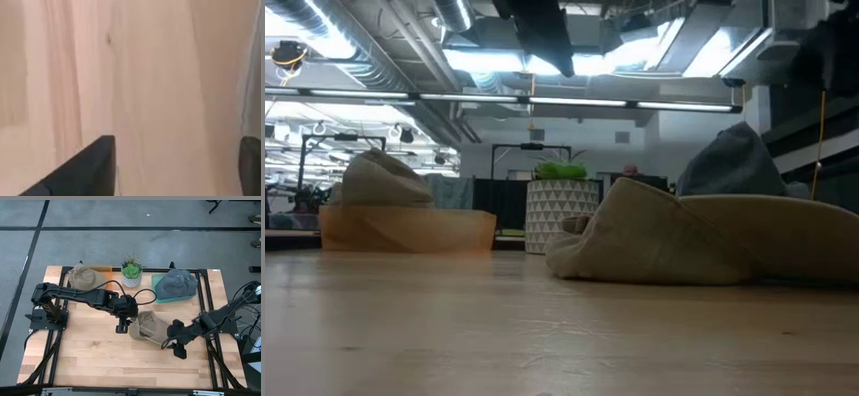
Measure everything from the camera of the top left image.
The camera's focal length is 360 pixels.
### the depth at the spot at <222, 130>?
It's roughly 23.9cm from the lens.

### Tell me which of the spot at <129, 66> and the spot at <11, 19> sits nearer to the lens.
the spot at <129, 66>

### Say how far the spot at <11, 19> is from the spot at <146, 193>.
About 19.0cm apart.

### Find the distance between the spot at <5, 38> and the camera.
Depth: 32.0cm.

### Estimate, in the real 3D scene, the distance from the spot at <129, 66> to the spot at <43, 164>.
Around 10.0cm, point to point.

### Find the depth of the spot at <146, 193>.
The depth is 25.0cm.

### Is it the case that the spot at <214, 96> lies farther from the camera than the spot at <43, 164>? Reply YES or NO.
NO

